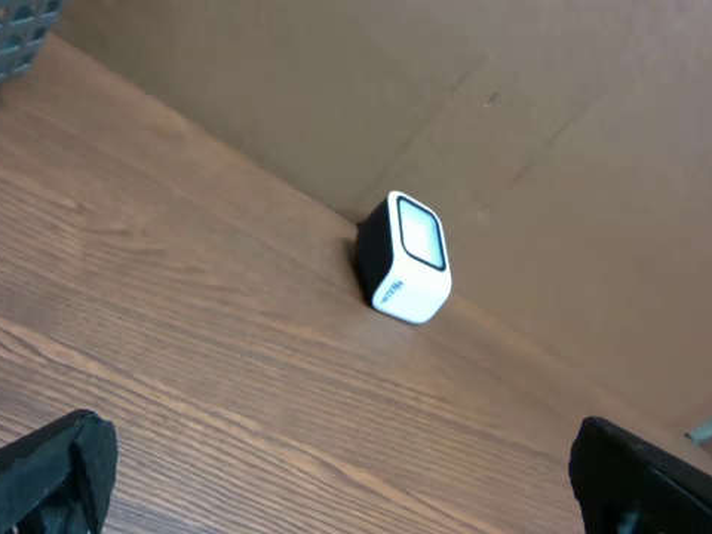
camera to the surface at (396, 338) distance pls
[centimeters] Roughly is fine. 50
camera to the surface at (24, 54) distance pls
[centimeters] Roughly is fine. 33
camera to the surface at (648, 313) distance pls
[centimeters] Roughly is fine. 77
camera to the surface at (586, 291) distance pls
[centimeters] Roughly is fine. 74
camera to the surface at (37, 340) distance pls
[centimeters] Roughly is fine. 25
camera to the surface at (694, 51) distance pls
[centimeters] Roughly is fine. 56
